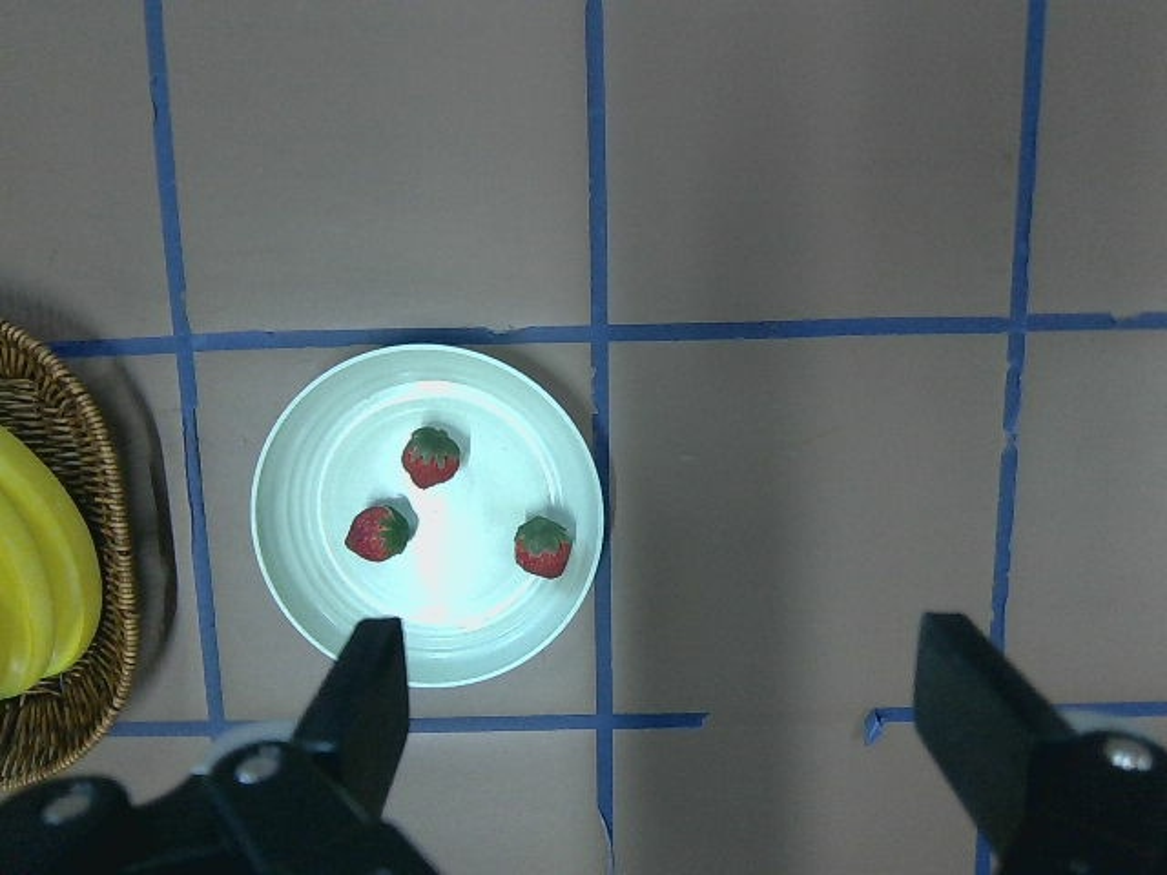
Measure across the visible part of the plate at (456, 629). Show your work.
Real span ≈ 20.0 cm
Opposite edges: (261, 451), (593, 575)
Span in the image = √((593 − 261)² + (575 − 451)²) = 354 px
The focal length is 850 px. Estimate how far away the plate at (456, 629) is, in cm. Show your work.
Distance = focal length × real span ÷ span in the image = 850 × 20.0 ÷ 354 = 48.0 cm
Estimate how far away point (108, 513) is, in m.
0.477
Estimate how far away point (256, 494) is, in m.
0.478
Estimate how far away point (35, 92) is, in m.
0.466
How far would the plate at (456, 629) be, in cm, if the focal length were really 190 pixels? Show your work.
Distance = focal length × real span ÷ span in the image = 190 × 20.0 ÷ 354 = 10.7 cm
